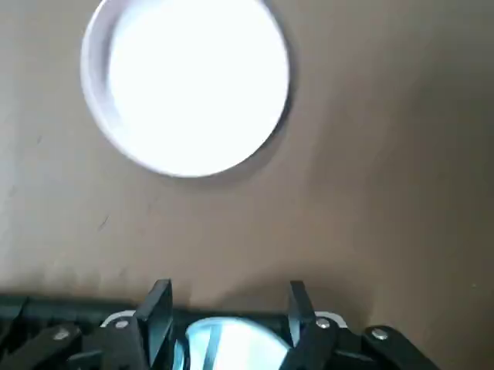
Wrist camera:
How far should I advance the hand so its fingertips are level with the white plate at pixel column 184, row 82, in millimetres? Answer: Approx. 151mm
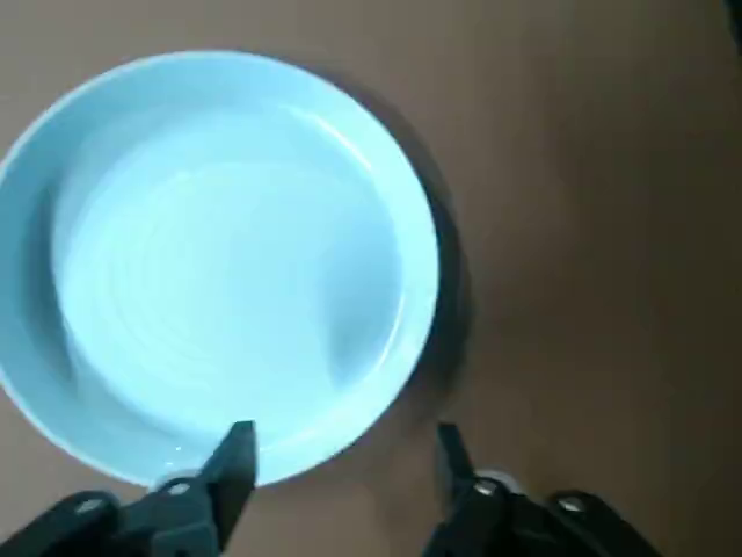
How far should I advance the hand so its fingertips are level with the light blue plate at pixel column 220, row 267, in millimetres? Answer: Approx. 45mm
